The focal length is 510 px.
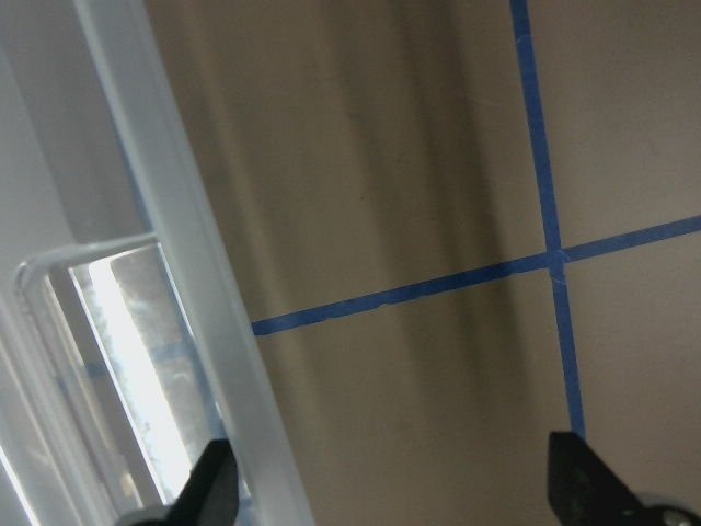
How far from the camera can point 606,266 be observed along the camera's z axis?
0.333m

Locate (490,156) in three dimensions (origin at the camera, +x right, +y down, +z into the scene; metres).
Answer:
(0.084, -0.065, 0.312)

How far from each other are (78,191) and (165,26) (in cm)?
10.6

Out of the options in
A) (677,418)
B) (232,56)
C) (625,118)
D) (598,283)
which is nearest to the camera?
(232,56)

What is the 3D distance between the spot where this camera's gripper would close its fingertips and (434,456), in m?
0.211

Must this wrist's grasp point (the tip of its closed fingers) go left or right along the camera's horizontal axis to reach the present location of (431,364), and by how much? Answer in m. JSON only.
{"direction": "right", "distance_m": 0.040}

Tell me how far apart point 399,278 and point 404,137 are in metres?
0.087

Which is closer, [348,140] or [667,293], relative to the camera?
[348,140]

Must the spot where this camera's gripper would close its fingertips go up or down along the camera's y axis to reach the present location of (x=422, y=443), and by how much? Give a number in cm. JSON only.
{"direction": "down", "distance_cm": 6.6}

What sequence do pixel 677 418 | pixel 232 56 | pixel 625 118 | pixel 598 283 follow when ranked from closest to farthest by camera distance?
pixel 232 56, pixel 625 118, pixel 598 283, pixel 677 418

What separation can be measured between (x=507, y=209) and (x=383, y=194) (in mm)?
79

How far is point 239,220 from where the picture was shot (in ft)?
1.008

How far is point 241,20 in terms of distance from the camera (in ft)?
0.932

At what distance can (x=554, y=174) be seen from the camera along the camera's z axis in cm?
31.7

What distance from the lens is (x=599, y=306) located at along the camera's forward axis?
1.110 ft

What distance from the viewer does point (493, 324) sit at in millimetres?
335

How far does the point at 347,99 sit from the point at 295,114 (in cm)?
3.2

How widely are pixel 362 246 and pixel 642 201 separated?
0.598 feet

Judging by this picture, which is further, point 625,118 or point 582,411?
point 582,411

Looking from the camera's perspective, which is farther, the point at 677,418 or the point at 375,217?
the point at 677,418

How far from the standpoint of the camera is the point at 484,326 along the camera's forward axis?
0.335 meters

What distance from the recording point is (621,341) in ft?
1.133

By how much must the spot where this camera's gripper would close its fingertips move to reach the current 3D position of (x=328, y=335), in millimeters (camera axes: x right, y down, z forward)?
(-28, -11, 167)

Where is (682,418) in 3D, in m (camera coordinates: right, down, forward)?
(0.236, 0.111, 0.362)

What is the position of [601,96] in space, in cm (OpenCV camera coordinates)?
(15.2, -10.1, 30.9)

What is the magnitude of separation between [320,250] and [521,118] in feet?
0.479

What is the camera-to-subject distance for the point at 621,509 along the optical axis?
0.109m
